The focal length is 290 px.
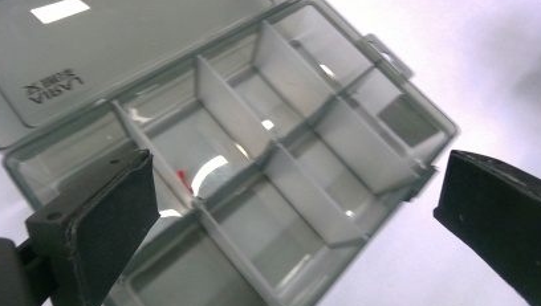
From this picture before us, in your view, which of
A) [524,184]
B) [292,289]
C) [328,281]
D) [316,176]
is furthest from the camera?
[316,176]

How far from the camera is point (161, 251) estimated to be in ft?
0.49

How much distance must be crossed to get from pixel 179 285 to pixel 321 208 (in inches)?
3.25

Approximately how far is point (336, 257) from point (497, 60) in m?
0.27

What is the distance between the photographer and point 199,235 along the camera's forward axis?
0.511 feet

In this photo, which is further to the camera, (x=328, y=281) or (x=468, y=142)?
(x=468, y=142)

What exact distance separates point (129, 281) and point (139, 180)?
9.1 cm

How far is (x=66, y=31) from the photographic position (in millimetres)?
182

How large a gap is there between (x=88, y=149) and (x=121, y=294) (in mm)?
80

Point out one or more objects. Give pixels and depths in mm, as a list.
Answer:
- dividers (230, 111): 162 mm

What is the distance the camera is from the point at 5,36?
6.71 inches

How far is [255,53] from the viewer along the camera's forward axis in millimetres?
194

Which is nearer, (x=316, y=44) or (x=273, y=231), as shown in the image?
(x=273, y=231)

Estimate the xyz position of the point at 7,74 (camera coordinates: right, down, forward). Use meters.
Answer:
(-0.150, -0.045, 0.159)

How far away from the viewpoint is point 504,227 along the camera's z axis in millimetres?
69

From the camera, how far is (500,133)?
245 mm

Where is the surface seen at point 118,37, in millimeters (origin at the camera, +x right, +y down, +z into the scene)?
(-101, -77, 188)

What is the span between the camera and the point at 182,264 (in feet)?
0.49
